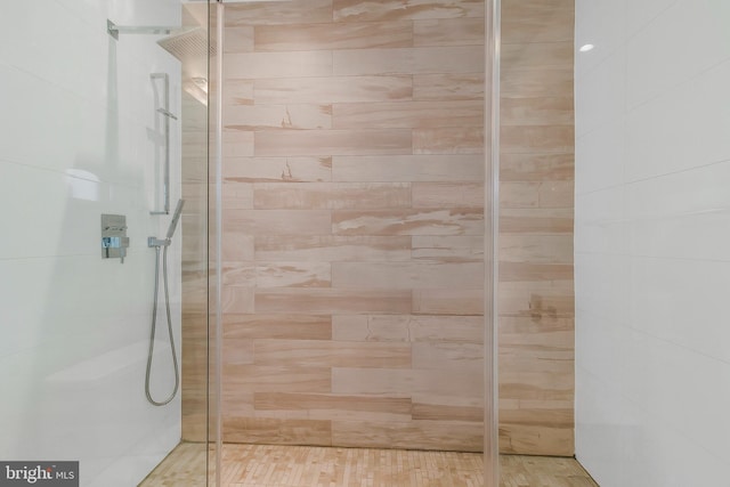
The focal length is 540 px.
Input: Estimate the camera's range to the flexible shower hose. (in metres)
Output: 2.62 m
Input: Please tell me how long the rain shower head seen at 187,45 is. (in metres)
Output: 0.28 m
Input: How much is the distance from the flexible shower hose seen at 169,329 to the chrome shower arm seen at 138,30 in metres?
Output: 1.40 m
